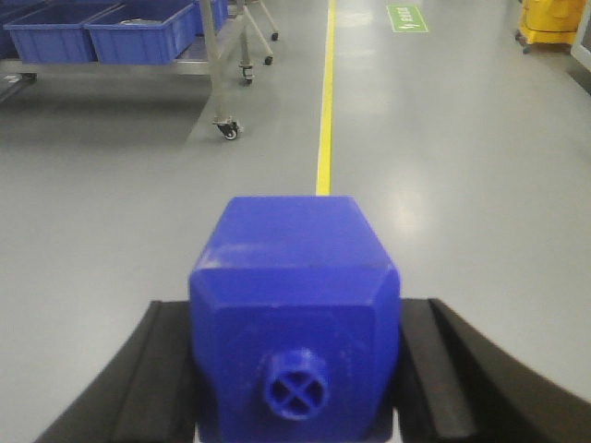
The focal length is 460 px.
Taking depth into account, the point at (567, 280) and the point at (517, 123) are 3 feet apart.
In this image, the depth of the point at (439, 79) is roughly 9 feet.
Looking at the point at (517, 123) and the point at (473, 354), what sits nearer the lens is the point at (473, 354).
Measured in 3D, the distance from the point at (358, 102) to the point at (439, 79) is 2 feet.
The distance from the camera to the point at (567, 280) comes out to 5 feet.
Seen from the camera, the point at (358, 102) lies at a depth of 8 feet.
